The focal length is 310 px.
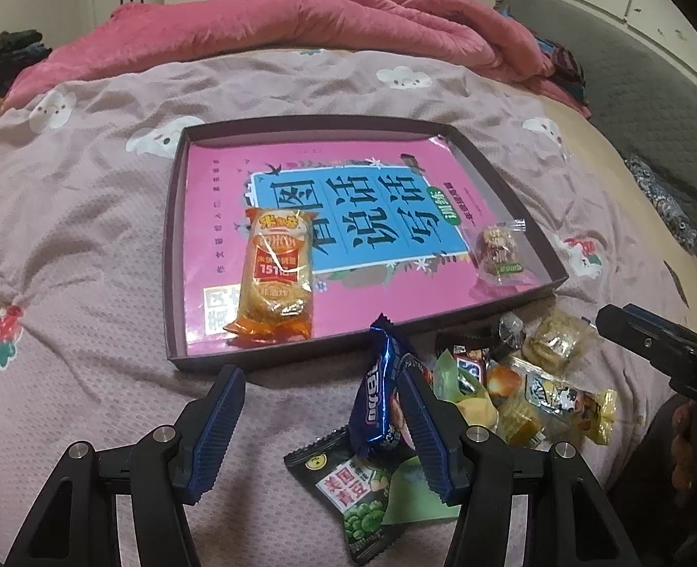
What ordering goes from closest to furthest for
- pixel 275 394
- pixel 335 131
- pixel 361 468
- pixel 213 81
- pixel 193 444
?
pixel 193 444 < pixel 361 468 < pixel 275 394 < pixel 335 131 < pixel 213 81

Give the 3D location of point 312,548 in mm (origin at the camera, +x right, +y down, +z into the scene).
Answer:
(-16, 138, 120)

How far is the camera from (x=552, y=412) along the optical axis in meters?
0.15

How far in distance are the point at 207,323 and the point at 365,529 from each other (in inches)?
5.79

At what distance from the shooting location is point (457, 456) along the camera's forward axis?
70 millimetres

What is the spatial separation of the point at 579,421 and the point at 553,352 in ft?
0.20

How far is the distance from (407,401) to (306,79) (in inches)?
16.25

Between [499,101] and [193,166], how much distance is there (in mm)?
589

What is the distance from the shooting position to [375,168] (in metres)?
0.29

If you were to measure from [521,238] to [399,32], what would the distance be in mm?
643

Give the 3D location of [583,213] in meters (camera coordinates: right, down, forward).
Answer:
(0.340, -0.101, 0.349)

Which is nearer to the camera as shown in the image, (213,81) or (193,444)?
(193,444)

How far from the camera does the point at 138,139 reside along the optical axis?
0.853 ft

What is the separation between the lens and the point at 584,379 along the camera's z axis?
0.20 metres

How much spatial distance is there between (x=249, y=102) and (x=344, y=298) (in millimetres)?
288

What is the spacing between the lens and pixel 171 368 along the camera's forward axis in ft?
0.47

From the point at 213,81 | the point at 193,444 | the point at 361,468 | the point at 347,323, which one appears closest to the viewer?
the point at 193,444

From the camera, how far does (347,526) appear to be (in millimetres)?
115

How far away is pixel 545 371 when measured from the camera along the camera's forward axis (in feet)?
0.65

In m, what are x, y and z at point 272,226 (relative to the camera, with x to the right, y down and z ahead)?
(-0.048, -0.036, 0.193)

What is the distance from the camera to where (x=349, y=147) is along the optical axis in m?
0.31

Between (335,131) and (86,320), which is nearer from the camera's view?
(86,320)

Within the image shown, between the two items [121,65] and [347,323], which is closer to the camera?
[347,323]
